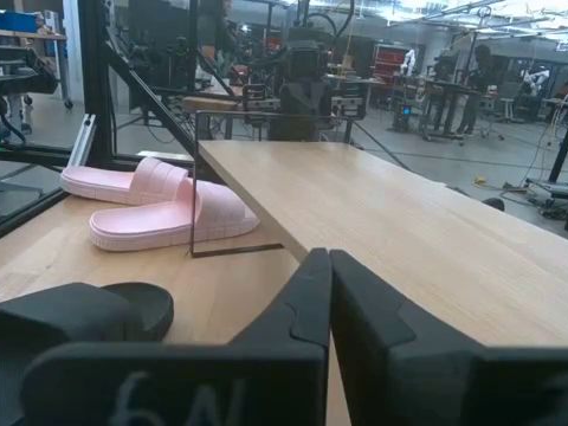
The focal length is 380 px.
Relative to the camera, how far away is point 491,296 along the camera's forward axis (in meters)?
0.175

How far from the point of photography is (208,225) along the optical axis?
51.2 centimetres

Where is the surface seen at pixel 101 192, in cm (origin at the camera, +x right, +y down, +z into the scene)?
(-28.5, -3.2, 60.3)

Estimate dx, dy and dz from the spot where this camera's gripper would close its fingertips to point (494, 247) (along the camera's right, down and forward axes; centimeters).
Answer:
(11.3, 0.2, 11.7)

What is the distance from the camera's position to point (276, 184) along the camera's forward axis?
31.3cm

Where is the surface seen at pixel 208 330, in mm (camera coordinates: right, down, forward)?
(-70, 110, 361)

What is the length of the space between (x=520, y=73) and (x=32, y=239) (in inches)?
190.07

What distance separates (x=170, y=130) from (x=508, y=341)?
674 millimetres

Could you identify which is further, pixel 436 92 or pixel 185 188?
pixel 436 92

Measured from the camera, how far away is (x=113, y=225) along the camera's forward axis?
47.8cm

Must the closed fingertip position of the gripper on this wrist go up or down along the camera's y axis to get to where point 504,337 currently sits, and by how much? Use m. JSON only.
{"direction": "down", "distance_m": 0.030}

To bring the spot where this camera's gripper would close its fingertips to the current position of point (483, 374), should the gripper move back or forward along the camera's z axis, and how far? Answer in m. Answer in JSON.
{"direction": "back", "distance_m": 0.073}

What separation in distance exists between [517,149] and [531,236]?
4.665 meters

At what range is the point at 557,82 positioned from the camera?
3.952 metres

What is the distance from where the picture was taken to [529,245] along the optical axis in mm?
235

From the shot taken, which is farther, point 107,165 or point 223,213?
point 107,165

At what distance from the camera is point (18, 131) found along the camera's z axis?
784mm

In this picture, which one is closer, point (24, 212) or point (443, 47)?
point (24, 212)

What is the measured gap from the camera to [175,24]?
2370 mm

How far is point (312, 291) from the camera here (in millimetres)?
80

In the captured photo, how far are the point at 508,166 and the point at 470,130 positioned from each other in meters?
0.561

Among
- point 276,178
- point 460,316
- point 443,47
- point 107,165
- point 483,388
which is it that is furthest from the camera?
point 443,47

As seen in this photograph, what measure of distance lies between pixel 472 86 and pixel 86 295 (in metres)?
4.716

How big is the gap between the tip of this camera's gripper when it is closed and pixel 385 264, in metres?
0.095

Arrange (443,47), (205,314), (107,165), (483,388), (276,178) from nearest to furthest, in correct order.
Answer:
(483,388), (276,178), (205,314), (107,165), (443,47)

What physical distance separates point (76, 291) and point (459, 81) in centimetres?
466.3

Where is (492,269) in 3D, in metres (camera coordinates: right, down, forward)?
(0.110, 0.030, 0.201)
